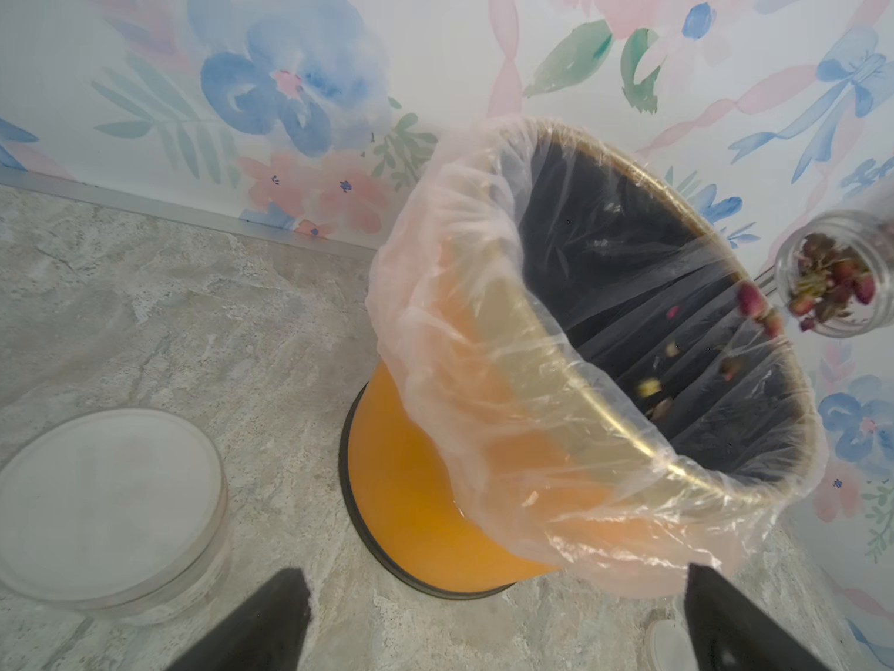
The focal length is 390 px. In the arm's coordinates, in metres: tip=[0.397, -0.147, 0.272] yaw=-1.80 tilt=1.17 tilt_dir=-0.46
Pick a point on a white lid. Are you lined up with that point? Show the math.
White lid: pixel (101, 506)
Spot straight below the gripper: (327, 646)
Gap right in the picture ≈ -0.107 m
Gap up in the picture ≈ 0.027 m
Picture right, in the arm's axes = (cos(yaw), sin(yaw)) = (cos(-1.80), sin(-1.80)) = (-0.227, -0.974)
Picture up, in the arm's axes = (-sin(yaw), cos(yaw)) = (0.974, -0.227)
Move = gap right × picture right + gap up × picture up = -0.107 × (-0.227, -0.974) + 0.027 × (0.974, -0.227) = (0.051, 0.098) m
Target = tip + move = (0.397, -0.147) + (0.051, 0.098) = (0.448, -0.049) m
Length of the move = √(0.051² + 0.098²) = 0.110 m
Lined up (within 0.02 m)? 0.110 ≥ 0.02, so no
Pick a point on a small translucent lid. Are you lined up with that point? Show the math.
Small translucent lid: pixel (668, 649)
Spot straight below the gripper: (327, 646)
Gap right in the picture ≈ 0.335 m
Gap up in the picture ≈ 0.003 m
Picture right, in the arm's axes = (cos(yaw), sin(yaw)) = (cos(-1.80), sin(-1.80)) = (-0.227, -0.974)
Picture up, in the arm's axes = (-sin(yaw), cos(yaw)) = (0.974, -0.227)
Move = gap right × picture right + gap up × picture up = 0.335 × (-0.227, -0.974) + 0.003 × (0.974, -0.227) = (-0.073, -0.327) m
Target = tip + move = (0.397, -0.147) + (-0.073, -0.327) = (0.324, -0.474) m
Length of the move = √((-0.073)² + (-0.327)²) = 0.335 m
Lined up (within 0.02 m)? 0.335 ≥ 0.02, so no
